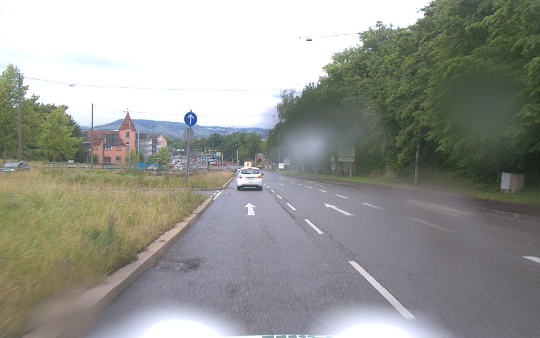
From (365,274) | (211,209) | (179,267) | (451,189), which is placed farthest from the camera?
(451,189)

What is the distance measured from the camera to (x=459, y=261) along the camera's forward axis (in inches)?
294

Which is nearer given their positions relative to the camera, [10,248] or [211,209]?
[10,248]

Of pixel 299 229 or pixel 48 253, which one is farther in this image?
pixel 299 229

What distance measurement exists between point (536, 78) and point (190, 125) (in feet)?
43.5

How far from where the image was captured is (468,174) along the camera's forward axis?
2926 centimetres

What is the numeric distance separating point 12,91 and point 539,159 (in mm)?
59171

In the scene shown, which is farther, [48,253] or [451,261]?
[451,261]

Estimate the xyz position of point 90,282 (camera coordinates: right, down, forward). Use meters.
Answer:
(-2.08, 1.25, 5.13)

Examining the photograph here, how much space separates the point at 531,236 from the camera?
1027 cm

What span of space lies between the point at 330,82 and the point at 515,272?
56777 millimetres

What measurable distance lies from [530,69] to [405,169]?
2350cm

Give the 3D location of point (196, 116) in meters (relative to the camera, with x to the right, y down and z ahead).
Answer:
(-3.41, -2.09, 19.96)

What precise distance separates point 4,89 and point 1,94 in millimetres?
710

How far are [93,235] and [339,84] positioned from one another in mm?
54702

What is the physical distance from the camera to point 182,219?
11467mm

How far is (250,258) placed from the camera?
7691mm

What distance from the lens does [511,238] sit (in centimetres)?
987

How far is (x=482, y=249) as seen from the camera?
8.65 metres

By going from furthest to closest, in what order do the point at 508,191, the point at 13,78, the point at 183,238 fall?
the point at 13,78 → the point at 508,191 → the point at 183,238

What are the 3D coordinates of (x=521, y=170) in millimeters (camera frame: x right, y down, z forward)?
(13646, 233, 25086)

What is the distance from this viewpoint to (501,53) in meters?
18.7

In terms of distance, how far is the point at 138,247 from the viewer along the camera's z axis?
22.3ft
